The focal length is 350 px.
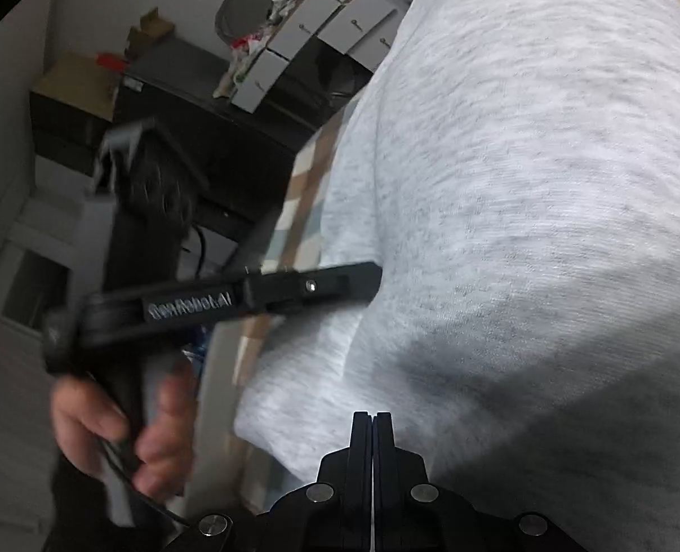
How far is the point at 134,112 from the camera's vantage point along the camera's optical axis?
1.60 metres

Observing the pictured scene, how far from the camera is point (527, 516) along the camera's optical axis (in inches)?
2.27

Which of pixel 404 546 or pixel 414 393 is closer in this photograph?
pixel 404 546

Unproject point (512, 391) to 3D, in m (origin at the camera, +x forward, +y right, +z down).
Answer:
(0.086, 0.048, 0.031)

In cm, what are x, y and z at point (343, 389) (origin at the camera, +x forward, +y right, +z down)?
(15.0, 0.1, 5.0)

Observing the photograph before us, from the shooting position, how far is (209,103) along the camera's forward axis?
1.61 m

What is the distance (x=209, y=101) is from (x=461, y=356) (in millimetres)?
1939

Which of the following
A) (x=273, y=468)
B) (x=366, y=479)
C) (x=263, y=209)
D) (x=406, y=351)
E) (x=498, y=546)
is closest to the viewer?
(x=498, y=546)

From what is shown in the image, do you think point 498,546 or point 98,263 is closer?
point 498,546

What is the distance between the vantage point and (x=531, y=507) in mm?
75

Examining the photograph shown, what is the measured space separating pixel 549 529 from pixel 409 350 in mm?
74

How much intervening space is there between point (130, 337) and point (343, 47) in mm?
1509

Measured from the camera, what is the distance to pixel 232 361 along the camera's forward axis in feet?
1.27

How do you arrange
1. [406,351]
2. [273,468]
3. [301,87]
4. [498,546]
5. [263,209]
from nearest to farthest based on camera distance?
[498,546], [406,351], [273,468], [301,87], [263,209]

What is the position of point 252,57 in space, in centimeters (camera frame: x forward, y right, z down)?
(137.1, -42.1, -102.9)

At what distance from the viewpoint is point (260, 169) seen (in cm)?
198.6

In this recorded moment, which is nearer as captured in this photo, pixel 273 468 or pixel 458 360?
pixel 458 360

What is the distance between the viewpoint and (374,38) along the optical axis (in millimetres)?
1187

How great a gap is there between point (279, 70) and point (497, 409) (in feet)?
5.45

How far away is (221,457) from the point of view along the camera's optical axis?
329 mm

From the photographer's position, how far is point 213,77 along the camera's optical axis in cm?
166.0

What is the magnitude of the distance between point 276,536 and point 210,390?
13.28 inches

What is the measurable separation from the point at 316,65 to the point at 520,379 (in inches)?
76.93
